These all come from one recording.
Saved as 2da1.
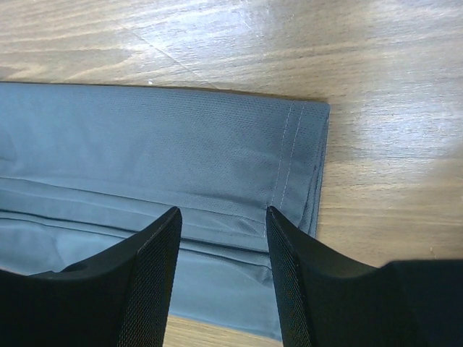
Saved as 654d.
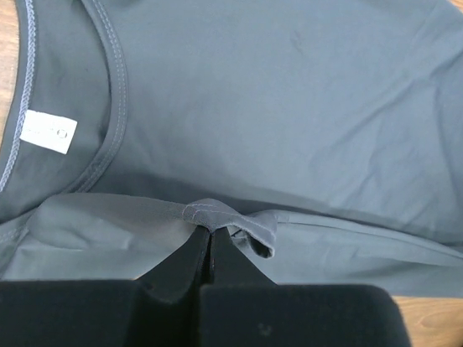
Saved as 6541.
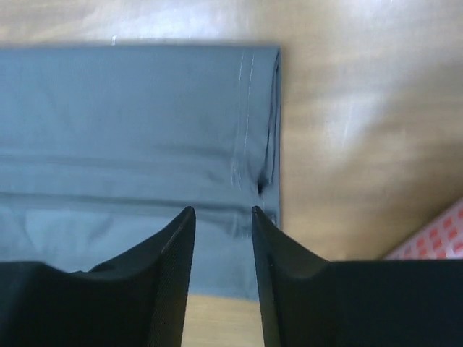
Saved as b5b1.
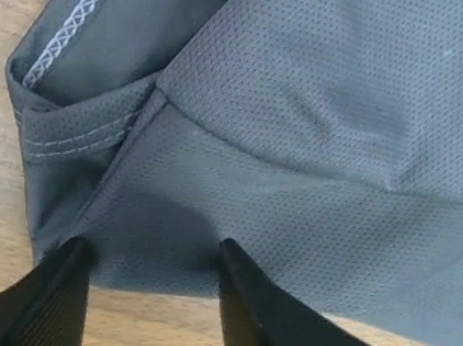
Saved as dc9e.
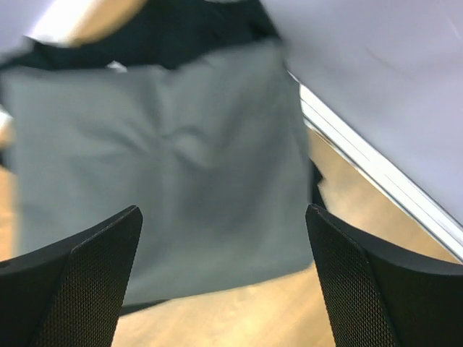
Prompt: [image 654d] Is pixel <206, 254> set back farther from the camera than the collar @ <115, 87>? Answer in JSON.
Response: {"estimate": false}

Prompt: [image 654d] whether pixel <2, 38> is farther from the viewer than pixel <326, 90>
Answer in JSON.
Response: {"estimate": false}

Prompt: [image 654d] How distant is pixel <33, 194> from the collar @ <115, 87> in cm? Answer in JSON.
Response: {"estimate_cm": 9.7}

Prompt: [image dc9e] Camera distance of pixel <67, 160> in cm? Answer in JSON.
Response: {"estimate_cm": 22.9}

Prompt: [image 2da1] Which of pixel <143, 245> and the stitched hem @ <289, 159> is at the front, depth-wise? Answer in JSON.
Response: {"estimate": "pixel <143, 245>"}

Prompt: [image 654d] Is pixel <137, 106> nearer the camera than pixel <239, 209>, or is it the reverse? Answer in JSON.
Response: {"estimate": "pixel <137, 106>"}

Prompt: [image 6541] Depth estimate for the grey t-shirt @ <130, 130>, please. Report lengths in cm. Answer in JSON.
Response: {"estimate_cm": 21.9}

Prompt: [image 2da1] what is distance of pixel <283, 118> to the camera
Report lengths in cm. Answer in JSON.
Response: {"estimate_cm": 16.6}

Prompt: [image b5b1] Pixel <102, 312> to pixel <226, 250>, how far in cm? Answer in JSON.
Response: {"estimate_cm": 5.9}

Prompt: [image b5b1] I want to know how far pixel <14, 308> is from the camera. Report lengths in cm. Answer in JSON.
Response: {"estimate_cm": 9.4}

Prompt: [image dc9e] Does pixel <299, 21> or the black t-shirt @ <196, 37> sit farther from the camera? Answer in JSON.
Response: {"estimate": "black t-shirt @ <196, 37>"}

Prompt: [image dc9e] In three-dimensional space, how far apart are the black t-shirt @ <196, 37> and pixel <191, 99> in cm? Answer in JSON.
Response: {"estimate_cm": 5.5}

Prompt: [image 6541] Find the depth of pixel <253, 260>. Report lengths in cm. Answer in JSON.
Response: {"estimate_cm": 25.7}

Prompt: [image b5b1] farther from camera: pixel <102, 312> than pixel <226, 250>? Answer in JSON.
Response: {"estimate": true}

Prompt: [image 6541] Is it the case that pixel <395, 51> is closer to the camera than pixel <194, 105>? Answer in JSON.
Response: {"estimate": true}

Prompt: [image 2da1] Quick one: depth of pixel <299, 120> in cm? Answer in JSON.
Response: {"estimate_cm": 16.3}

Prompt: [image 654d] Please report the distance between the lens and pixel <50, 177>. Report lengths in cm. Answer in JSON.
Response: {"estimate_cm": 23.3}

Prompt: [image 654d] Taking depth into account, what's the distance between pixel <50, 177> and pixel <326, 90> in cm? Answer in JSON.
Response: {"estimate_cm": 24.7}

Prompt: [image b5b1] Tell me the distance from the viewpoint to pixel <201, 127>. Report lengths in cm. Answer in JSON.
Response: {"estimate_cm": 14.6}

